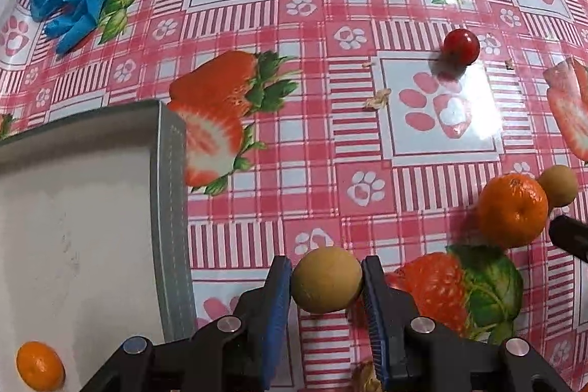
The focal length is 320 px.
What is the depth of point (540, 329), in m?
0.150
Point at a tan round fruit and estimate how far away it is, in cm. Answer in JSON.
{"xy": [324, 283], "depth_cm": 10.5}
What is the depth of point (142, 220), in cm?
15.8
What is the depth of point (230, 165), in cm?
16.7
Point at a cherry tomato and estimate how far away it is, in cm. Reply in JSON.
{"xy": [460, 46], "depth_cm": 16.2}
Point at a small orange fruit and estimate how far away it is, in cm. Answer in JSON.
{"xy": [511, 209], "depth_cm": 13.3}
